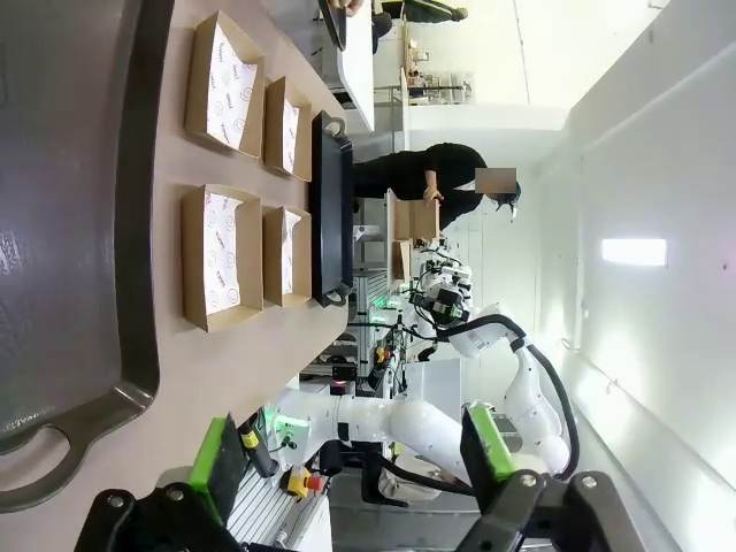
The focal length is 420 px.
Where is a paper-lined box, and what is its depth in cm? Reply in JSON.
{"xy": [284, 224], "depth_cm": 59.3}
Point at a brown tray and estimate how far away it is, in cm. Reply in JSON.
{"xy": [81, 97], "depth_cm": 23.9}
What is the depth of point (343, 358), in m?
2.62
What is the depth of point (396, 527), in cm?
386.0
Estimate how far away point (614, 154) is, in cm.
305.1
